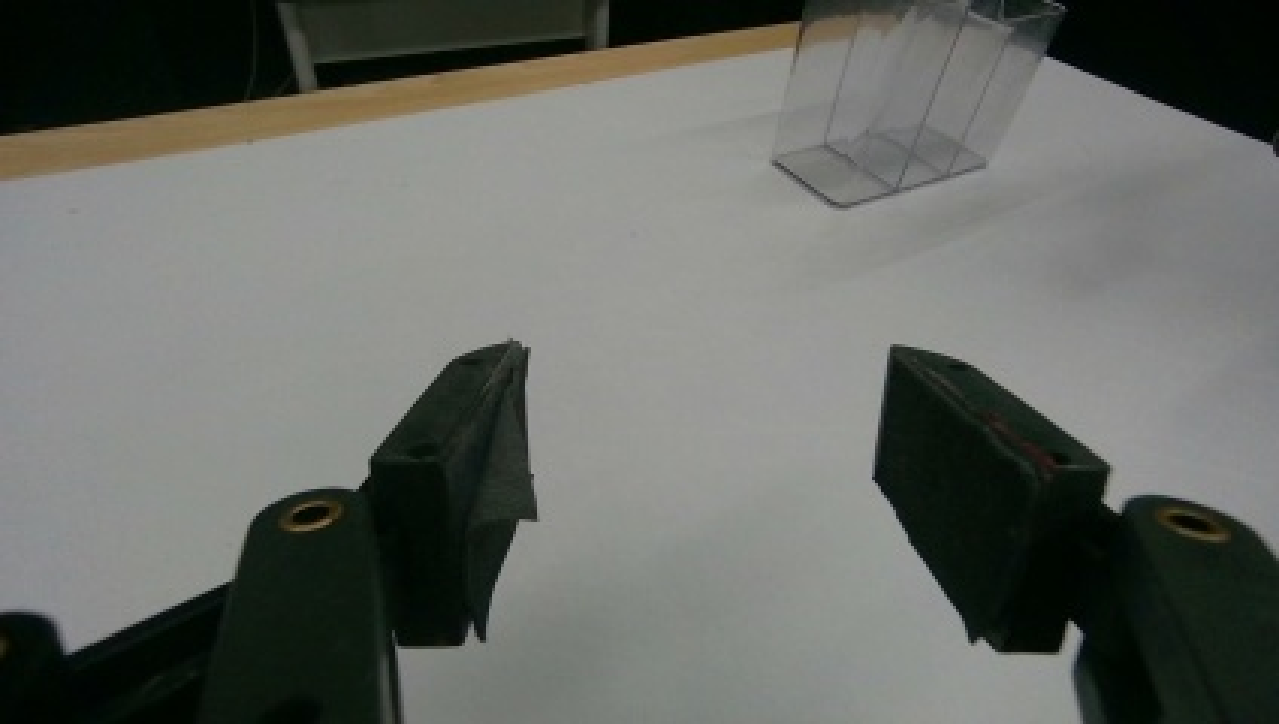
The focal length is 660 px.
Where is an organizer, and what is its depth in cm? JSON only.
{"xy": [906, 92], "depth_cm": 30.3}
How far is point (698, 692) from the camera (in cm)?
16.5
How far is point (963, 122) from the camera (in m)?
0.342
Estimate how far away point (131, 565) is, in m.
0.175
